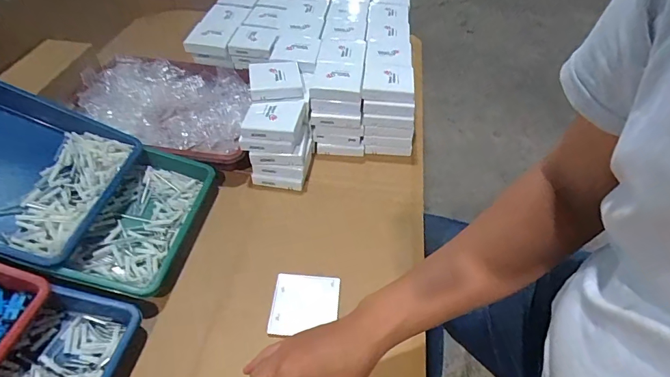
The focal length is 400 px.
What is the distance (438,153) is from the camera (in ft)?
6.59

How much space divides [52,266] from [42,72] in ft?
1.58

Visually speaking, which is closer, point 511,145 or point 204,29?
point 204,29

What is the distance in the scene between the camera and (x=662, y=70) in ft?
0.76

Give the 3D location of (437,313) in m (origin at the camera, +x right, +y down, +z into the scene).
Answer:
(0.102, 0.125, 0.398)

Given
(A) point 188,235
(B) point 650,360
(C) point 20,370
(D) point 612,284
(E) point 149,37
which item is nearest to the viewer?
(B) point 650,360

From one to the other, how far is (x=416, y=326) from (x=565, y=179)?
0.20 metres

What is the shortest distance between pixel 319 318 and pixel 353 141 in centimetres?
32.5

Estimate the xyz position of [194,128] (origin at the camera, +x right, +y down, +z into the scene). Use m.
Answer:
(-0.260, -0.112, 0.735)

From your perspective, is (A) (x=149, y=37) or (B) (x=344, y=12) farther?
(A) (x=149, y=37)

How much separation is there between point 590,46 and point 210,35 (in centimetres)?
66.8

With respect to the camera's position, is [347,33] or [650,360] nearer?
[650,360]

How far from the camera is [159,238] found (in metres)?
0.57

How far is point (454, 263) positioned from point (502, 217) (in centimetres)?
6.9

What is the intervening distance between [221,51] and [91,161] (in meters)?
0.32

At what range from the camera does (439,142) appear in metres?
2.01

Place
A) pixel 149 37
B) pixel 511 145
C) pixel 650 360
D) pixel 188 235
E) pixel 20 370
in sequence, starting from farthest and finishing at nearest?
pixel 511 145 > pixel 149 37 > pixel 188 235 > pixel 20 370 > pixel 650 360

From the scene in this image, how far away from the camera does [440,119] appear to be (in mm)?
2016

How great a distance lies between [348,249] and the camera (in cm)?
62.6

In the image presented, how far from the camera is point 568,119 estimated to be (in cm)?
204.1

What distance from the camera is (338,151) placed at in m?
0.73

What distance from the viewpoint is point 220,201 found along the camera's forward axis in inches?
25.22

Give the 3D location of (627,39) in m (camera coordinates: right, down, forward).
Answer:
(0.192, -0.098, 0.261)
